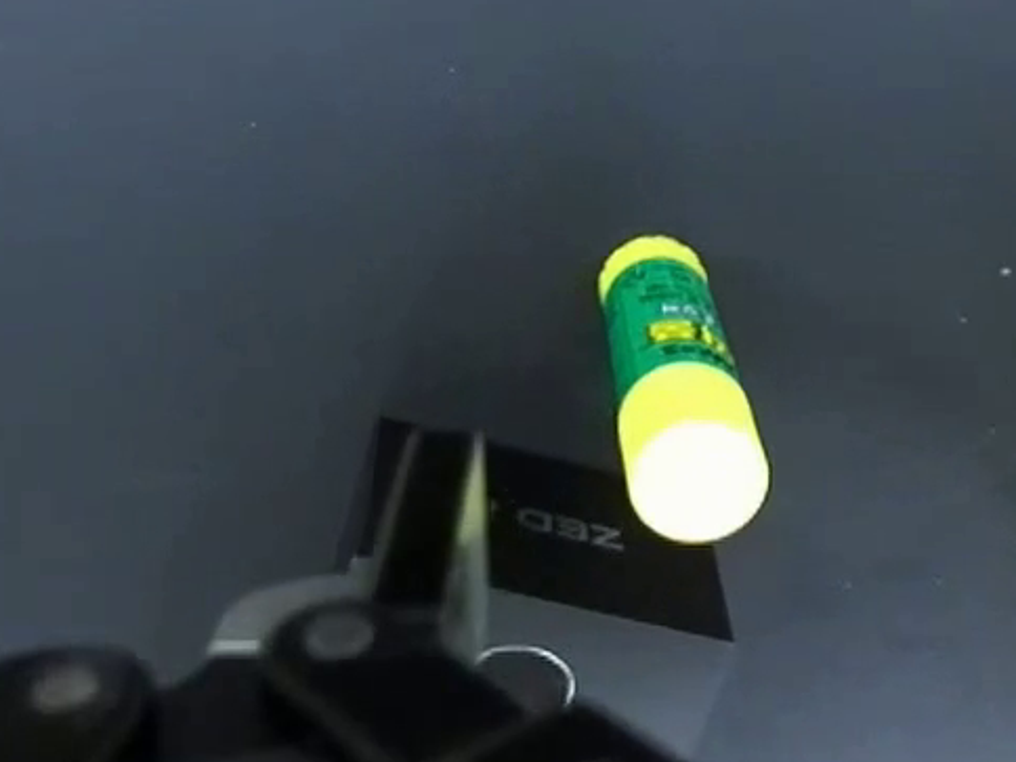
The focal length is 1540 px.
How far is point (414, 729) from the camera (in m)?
0.103
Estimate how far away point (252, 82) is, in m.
0.408
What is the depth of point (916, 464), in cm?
46.8
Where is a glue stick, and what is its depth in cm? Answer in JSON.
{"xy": [687, 425], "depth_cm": 32.8}
